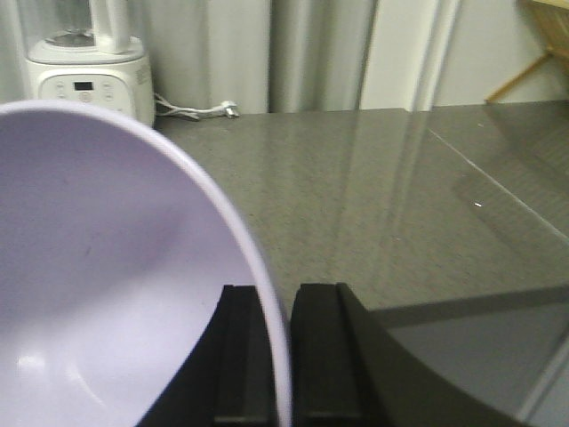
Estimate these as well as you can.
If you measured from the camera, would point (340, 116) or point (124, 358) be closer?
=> point (124, 358)
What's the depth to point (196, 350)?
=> 86 mm
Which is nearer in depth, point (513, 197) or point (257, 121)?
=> point (513, 197)
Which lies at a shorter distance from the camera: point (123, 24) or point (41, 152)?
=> point (41, 152)
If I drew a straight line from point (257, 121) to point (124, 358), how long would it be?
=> 871 mm
